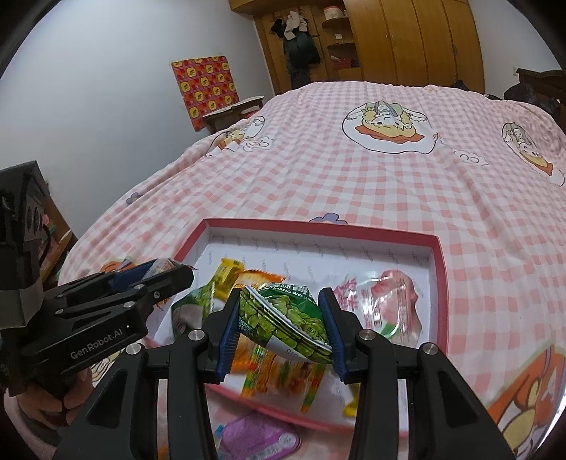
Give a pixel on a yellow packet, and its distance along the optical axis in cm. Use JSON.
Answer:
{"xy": [228, 274], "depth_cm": 21.9}

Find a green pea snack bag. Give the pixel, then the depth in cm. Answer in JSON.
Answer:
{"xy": [286, 325], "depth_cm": 9.3}

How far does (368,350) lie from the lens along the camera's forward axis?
0.220ft

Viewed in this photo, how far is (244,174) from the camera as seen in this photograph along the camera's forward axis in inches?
16.86

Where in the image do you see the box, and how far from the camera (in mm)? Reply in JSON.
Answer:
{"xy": [437, 268], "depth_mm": 159}

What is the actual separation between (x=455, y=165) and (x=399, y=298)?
0.335 m

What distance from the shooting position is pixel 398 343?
0.394ft

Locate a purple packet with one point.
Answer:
(255, 439)

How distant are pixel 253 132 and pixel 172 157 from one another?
134.2cm

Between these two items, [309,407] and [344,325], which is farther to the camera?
[309,407]

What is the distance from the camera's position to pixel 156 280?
0.126 metres

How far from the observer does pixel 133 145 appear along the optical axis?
4.145 ft

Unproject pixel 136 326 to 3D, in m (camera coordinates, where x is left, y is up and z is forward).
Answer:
(0.072, -0.043, 0.083)

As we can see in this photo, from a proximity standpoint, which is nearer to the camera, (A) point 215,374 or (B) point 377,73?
(A) point 215,374

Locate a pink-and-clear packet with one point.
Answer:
(385,301)

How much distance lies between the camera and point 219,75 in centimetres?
186.0

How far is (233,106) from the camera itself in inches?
68.01

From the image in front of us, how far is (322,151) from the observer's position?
445 millimetres

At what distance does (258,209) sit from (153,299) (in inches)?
9.11

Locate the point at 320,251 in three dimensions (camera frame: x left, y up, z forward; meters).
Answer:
(-0.040, -0.014, 0.231)

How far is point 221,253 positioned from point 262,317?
0.595 feet

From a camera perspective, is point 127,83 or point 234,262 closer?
point 234,262
